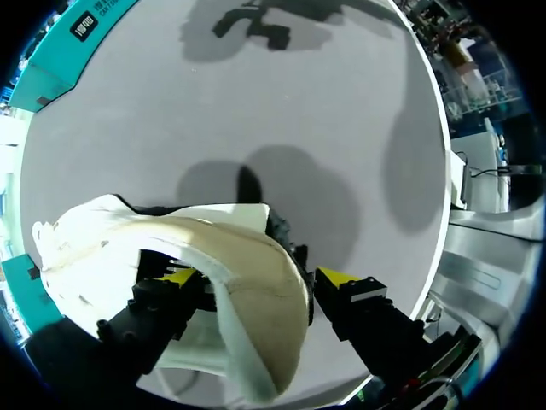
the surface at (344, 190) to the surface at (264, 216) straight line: 8 cm
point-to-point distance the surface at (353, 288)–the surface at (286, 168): 11 cm
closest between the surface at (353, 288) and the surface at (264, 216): the surface at (353, 288)
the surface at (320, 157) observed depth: 15 cm
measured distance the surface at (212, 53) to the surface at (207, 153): 12 cm
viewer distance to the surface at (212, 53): 13 cm
